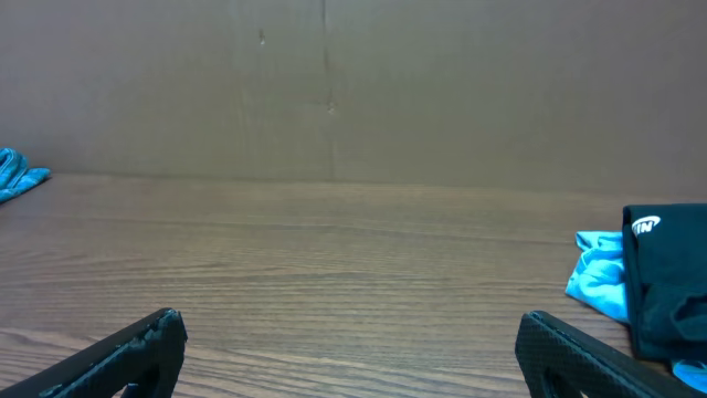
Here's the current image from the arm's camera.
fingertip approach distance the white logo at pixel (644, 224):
239 mm.
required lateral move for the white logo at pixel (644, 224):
Right.
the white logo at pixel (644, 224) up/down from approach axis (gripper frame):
Down 99 mm.
